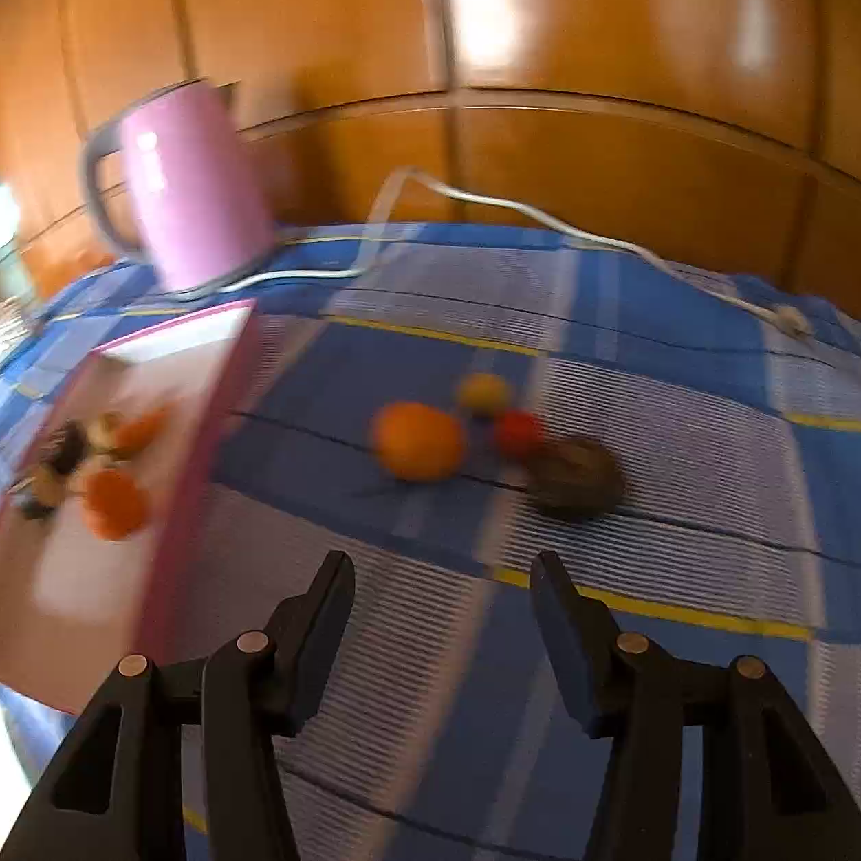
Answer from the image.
Input: how wide would u say the larger orange fruit is
Output: Roughly 4.4 cm
Input: How far does the camera sit from the blue plaid cloth?
Output: Roughly 26.7 cm
Input: Distance of the larger orange fruit from the lens?
Output: Roughly 18.6 cm
